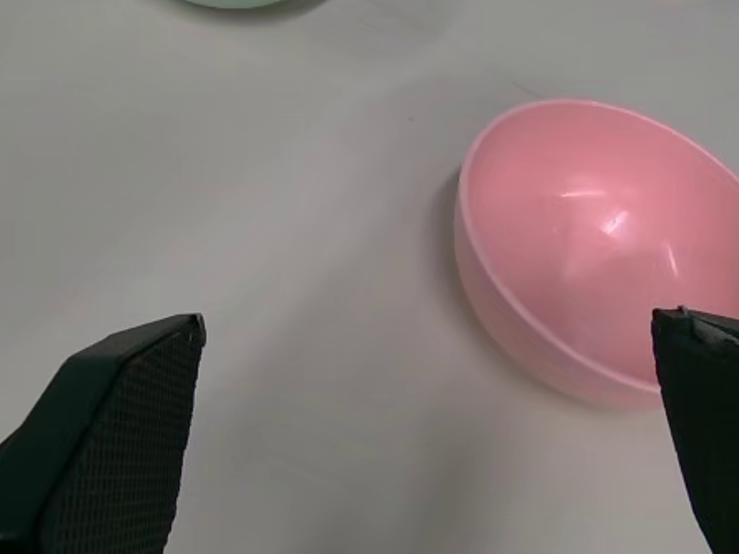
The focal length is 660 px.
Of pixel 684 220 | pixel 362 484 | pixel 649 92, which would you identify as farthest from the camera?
pixel 649 92

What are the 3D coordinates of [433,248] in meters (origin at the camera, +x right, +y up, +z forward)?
(0.027, 0.012, 0.279)

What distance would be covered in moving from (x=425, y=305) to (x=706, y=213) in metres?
0.130

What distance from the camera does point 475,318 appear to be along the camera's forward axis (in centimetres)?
26.5

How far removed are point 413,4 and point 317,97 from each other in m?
0.108

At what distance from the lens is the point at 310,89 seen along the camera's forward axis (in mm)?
317

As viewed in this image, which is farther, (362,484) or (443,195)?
(443,195)

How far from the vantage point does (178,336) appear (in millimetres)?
93

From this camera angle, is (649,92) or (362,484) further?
(649,92)

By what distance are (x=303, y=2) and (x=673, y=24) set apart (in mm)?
257

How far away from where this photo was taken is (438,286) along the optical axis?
26.9cm

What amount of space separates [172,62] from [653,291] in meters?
0.242

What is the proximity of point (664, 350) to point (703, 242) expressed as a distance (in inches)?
8.41

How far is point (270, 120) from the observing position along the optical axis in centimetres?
29.9

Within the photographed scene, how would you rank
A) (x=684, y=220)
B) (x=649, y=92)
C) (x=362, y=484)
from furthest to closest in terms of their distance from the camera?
(x=649, y=92)
(x=684, y=220)
(x=362, y=484)

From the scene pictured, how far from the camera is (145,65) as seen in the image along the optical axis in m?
0.300

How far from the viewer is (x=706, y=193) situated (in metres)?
0.281

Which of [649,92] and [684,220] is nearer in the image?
[684,220]

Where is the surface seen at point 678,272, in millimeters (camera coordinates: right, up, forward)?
(135, 2, 288)

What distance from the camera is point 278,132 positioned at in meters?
0.297

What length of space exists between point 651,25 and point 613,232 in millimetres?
212

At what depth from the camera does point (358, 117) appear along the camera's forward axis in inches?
12.33

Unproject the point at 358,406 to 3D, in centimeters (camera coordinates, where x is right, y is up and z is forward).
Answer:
(-0.4, -4.6, 23.4)
